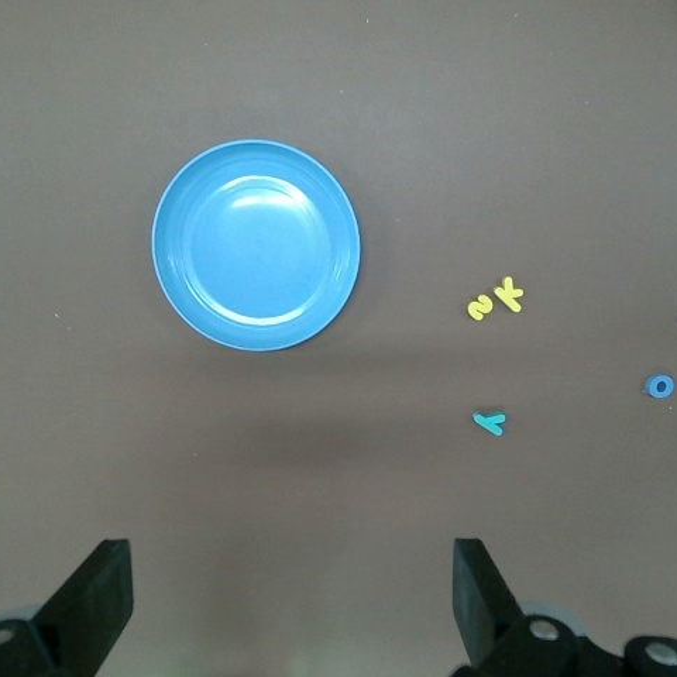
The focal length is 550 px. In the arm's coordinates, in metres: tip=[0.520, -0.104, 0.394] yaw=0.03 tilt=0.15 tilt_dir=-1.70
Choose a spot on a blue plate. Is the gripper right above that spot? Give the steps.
Blue plate: at (257, 229)
Where the gripper would land: (327, 316)
Error right in the picture: about -0.067 m
Error up in the picture: about 0.083 m
Picture right, in the arm's axes = (cos(yaw), sin(yaw)) = (cos(0.03), sin(0.03)) = (1.000, 0.030)
Picture up, in the arm's axes = (-sin(yaw), cos(yaw)) = (-0.030, 1.000)
Move = error right * picture right + error up * picture up = -0.067 * (1.000, 0.030) + 0.083 * (-0.030, 1.000) = (-0.069, 0.081) m
New position = tip + move = (0.520, -0.104) + (-0.069, 0.081) = (0.451, -0.023) m
Distance to move = sqrt((-0.069)^2 + 0.081^2) = 0.106 m
Lined up (within 0.02 m)? 0.106 >= 0.02, so no
